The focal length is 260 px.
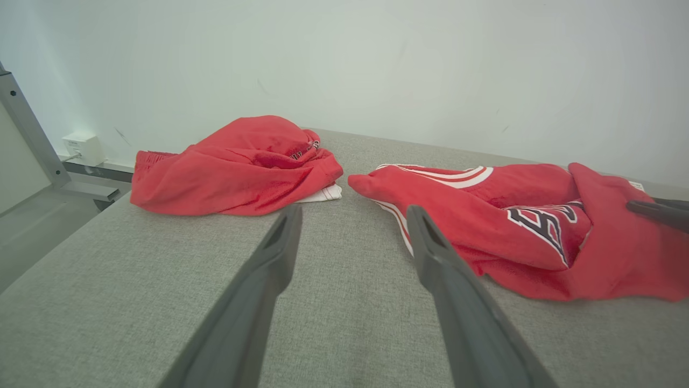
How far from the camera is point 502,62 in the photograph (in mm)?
512

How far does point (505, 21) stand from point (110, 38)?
2.910ft

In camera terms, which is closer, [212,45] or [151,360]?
[151,360]

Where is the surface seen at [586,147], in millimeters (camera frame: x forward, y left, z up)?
(574, -555, 134)

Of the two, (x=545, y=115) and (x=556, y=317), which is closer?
(x=556, y=317)

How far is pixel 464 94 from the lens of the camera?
55.5cm

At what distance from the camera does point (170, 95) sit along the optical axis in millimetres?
654

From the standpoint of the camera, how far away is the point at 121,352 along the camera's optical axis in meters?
0.16

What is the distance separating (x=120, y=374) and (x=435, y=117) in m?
0.64

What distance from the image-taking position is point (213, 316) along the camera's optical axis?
0.06 metres

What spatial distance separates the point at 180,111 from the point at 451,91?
2.220 ft

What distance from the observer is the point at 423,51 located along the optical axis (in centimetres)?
52.3

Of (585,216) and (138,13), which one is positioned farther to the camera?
(138,13)

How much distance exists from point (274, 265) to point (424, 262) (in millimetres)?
48

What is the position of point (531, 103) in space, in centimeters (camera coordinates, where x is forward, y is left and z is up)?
(54.4, -40.0, 22.0)

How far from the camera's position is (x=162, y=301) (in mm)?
190

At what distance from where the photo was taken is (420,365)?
0.17 meters
